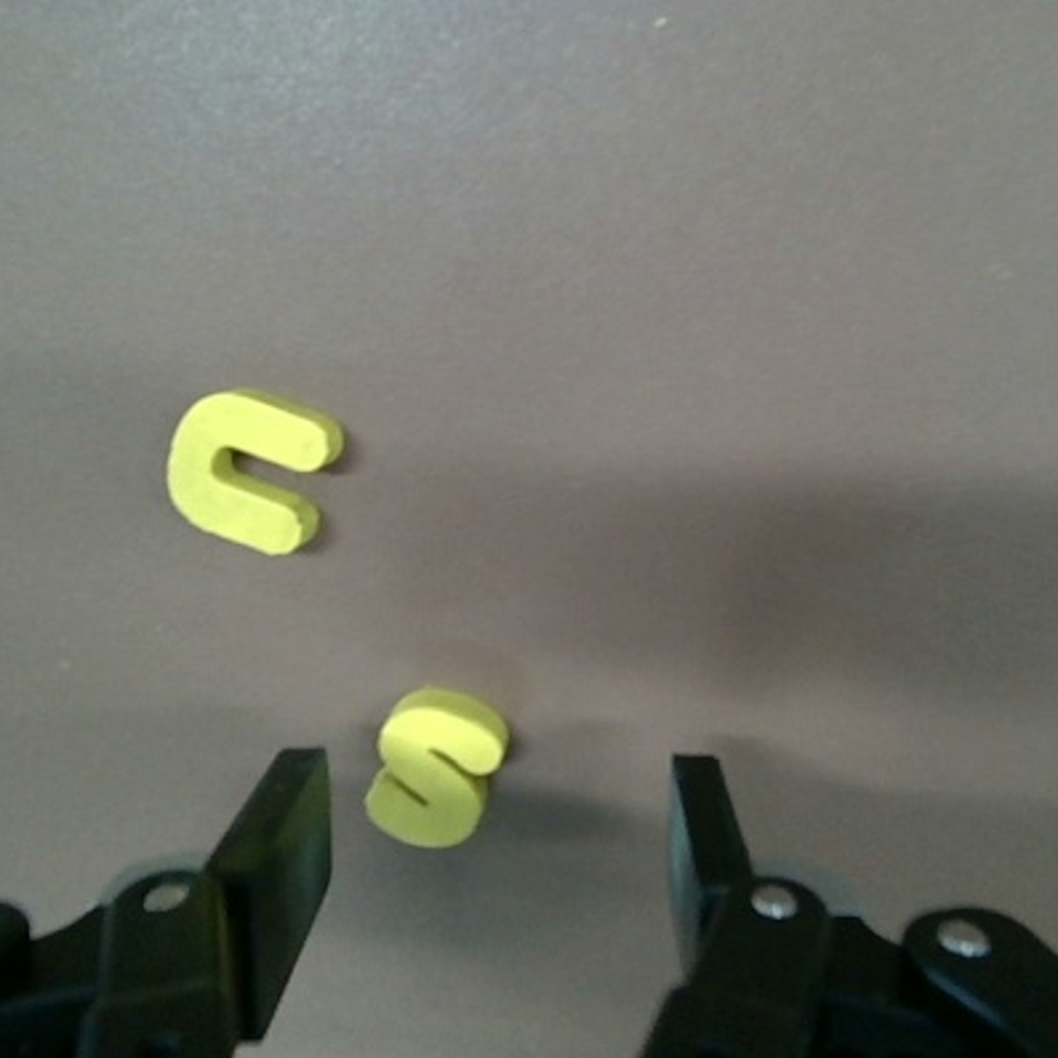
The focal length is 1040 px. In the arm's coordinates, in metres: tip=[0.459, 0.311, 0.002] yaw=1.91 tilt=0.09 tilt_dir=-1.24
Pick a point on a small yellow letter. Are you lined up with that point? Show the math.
Small yellow letter: pixel (443, 736)
Going straight down, the gripper lands at: (513, 776)
Error right in the image ≈ -0.010 m
Error up in the image ≈ 0.010 m
Image right, in the arm's axes = (cos(yaw), sin(yaw)) = (cos(1.91), sin(1.91)) = (-0.333, 0.943)
Image up, in the arm's axes = (-sin(yaw), cos(yaw)) = (-0.943, -0.333)
Move = error right · image right + error up · image up = -0.010 · (-0.333, 0.943) + 0.010 · (-0.943, -0.333) = (-0.006, -0.013) m
Goal = tip + move = (0.459, 0.311) + (-0.006, -0.013) = (0.453, 0.298) m
Distance to move = √((-0.006)² + (-0.013)²) = 0.014 m
Lined up (within 0.02 m)? 0.014 < 0.02, so yes
